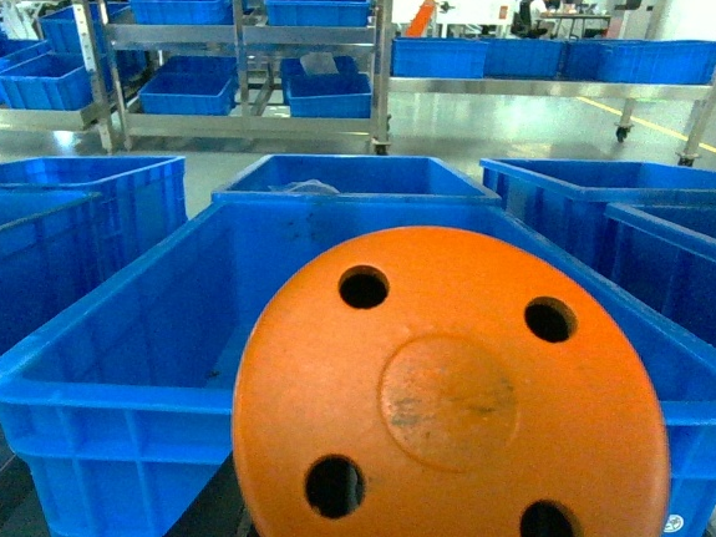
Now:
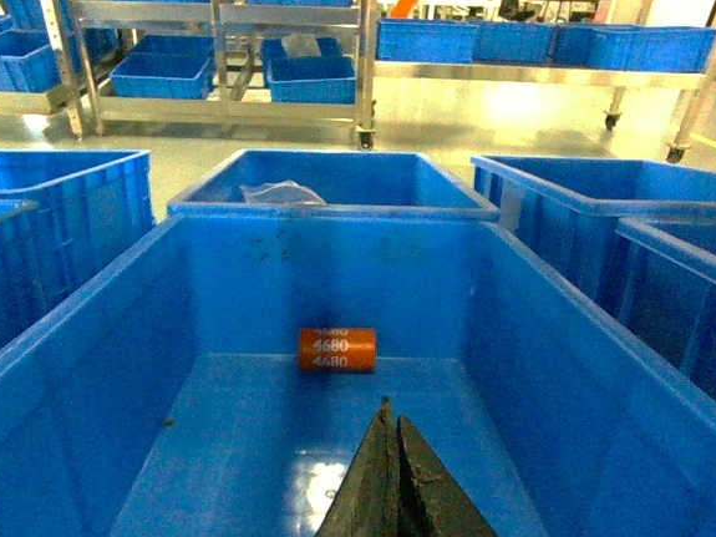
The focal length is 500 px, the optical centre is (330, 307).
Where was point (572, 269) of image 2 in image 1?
[568, 251]
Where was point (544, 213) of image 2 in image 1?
[544, 203]
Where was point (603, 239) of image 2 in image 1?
[594, 222]
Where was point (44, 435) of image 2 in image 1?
[138, 346]
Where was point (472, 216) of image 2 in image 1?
[477, 201]
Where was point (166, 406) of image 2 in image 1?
[212, 361]
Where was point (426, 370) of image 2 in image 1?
hidden
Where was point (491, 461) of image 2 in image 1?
hidden
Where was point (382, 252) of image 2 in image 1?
hidden
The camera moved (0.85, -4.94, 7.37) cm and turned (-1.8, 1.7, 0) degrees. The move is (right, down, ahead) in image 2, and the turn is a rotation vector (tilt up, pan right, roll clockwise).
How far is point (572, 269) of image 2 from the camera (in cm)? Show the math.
Same point in image 1: (568, 251)
Lens distortion: small
Corrected for the turn = (568, 251) rotated by (1.8, -1.7, 0) degrees = (551, 236)
Shift in y = 236 − 269 = -33 px
Pixels from centre = 236 − 307 = -71 px
Depth = (focal length × move down − pixels from centre × move ahead) / shift = (500 × (-4.94) − (-71) × 7.37) / (-33) = (-2470 − (-523.27)) / (-33) = -1946.73 / (-33) = 59.0 cm
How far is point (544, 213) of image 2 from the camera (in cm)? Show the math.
Same point in image 1: (544, 203)
Lens distortion: small
Corrected for the turn = (544, 203) rotated by (1.8, -1.7, 0) degrees = (528, 188)
Shift in y = 188 − 213 = -25 px
Pixels from centre = 188 − 307 = -119 px
Depth = (focal length × move down − pixels from centre × move ahead) / shift = (500 × (-4.94) − (-119) × 7.37) / (-25) = (-2470 − (-877.03)) / (-25) = -1592.97 / (-25) = 63.7 cm
